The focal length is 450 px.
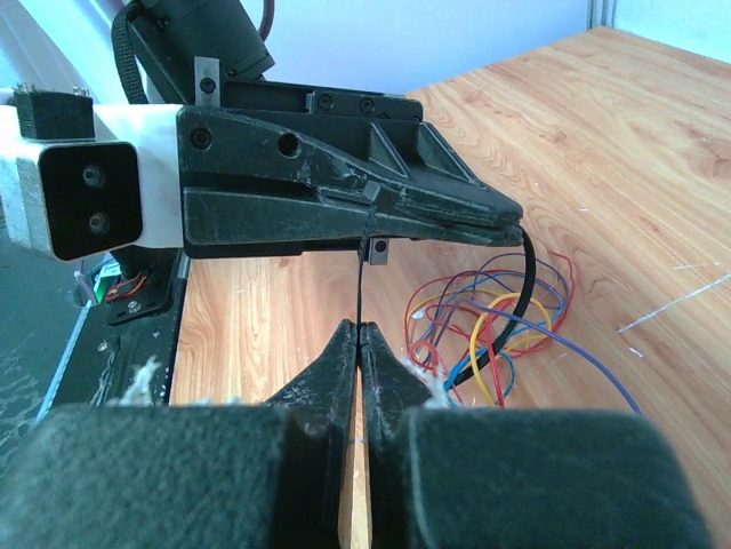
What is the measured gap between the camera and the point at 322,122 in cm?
17.7

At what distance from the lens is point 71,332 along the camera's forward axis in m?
0.494

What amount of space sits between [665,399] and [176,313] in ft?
1.422

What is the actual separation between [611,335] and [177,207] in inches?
11.66

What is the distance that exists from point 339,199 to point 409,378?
0.081 meters

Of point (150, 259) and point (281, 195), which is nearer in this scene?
point (281, 195)

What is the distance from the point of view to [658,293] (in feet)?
1.086

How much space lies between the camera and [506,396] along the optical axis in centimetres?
30.3

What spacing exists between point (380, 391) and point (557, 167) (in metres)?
0.467

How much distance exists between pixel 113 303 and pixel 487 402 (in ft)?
1.397

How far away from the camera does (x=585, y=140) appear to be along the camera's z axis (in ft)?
1.655

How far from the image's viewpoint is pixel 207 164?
0.161 metres

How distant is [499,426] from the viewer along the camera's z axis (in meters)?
0.033

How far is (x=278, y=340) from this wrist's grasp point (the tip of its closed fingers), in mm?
263

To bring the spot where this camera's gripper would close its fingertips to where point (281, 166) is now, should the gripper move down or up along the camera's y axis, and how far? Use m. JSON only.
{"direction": "up", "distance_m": 0.057}

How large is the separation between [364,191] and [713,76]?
0.611 meters

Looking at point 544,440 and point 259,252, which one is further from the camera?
point 259,252

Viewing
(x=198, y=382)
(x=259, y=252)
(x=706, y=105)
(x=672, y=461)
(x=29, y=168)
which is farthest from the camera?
(x=706, y=105)

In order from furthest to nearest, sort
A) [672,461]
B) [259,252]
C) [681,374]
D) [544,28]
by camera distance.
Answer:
1. [544,28]
2. [681,374]
3. [259,252]
4. [672,461]

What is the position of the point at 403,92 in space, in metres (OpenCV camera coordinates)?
(0.073, -0.316, 0.779)

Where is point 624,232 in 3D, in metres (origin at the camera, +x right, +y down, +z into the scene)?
(0.229, -0.034, 0.385)

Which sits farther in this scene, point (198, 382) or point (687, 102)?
point (687, 102)

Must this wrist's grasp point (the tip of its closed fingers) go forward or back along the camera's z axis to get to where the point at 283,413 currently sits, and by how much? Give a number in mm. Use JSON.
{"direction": "back", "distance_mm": 115}

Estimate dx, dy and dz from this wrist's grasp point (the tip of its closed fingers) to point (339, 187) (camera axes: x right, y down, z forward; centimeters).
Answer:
(-0.1, -4.9, 0.4)

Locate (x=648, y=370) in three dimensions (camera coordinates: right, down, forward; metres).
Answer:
(0.189, 0.065, 0.290)

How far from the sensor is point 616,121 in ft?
1.693

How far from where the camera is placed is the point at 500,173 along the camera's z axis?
501 millimetres
